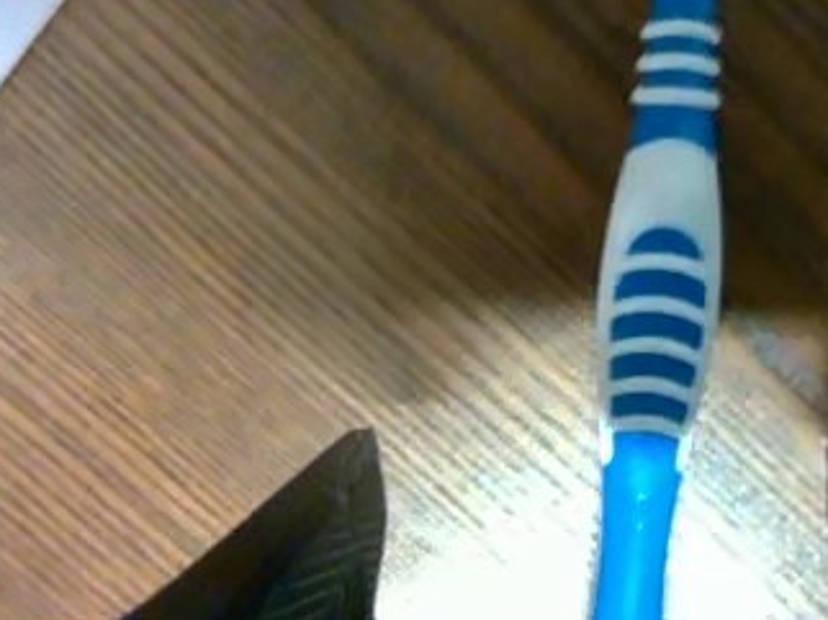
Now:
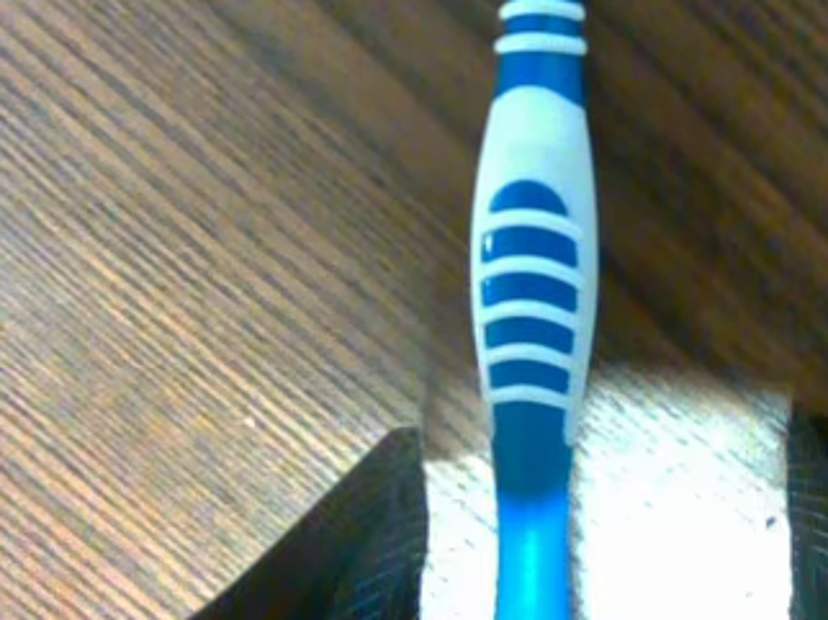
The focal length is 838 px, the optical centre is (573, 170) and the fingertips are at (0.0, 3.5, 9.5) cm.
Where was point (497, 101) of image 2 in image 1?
[636, 150]
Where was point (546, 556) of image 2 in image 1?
[649, 568]
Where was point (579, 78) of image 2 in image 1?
[714, 129]
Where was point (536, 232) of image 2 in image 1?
[670, 275]
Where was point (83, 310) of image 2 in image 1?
[194, 325]
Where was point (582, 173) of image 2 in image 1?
[713, 217]
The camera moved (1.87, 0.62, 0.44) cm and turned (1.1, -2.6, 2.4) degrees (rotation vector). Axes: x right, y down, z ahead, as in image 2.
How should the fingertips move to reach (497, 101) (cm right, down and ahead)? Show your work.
In image 1: (636, 150)
Lens distortion: small
Without the rotation = (636, 150) rotated by (-1.1, 2.6, -2.4) degrees = (674, 163)
Parallax in x = 674 − 497 = 177 px
Pixels from centre = 674 − 573 = 101 px
Depth = (focal length × move right − pixels from centre × move ahead) / parallax = (838 × 1.87 − 101 × 0.44) / 177 = (1567.06 − 44.44) / 177 = 1522.62 / 177 = 8.6 cm
Right of the camera = (x − centre x) × depth / focal length = (497 − 573) × 8.6 / 838 = -0.8 cm
Down from the camera = (y − centre y) × depth / focal length = (101 − 170) × 8.6 / 838 = -0.7 cm
Offset = (right, down, depth) − fingertips = (-0.8, -0.7, 8.6) − (0.0, 3.5, 9.5) = (-0.8, -4.2, -0.9) cm
Would closing now pinch that exact spot? no
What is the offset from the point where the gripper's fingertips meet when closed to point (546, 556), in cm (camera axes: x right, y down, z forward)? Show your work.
In image 1: (649, 568)
Lens distortion: small
Without the rotation = (649, 568) rotated by (-1.1, 2.6, -2.4) degrees = (706, 586)
Parallax in x = 706 − 546 = 160 px
Pixels from centre = 706 − 573 = 133 px
Depth = (focal length × move right − pixels from centre × move ahead) / parallax = (838 × 1.87 − 133 × 0.44) / 160 = (1567.06 − 58.52) / 160 = 1508.54 / 160 = 9.4 cm
Right of the camera = (x − centre x) × depth / focal length = (546 − 573) × 9.4 / 838 = -0.3 cm
Down from the camera = (y − centre y) × depth / focal length = (556 − 170) × 9.4 / 838 = 4.3 cm
Offset = (right, down, depth) − fingertips = (-0.3, 4.3, 9.4) − (0.0, 3.5, 9.5) = (-0.3, 0.8, -0.1) cm
Would closing now pinch that exact spot? yes
